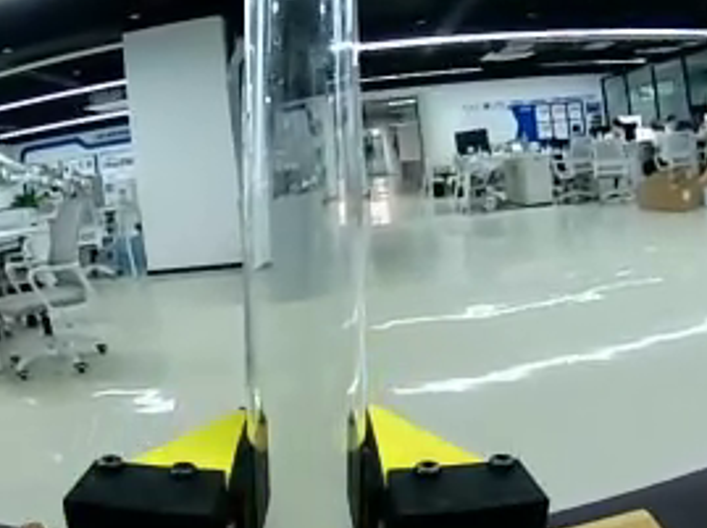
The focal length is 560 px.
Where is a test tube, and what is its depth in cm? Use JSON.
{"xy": [300, 106], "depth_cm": 9.2}
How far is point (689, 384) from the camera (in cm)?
178.7
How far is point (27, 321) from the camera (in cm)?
305.2
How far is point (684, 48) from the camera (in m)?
5.372
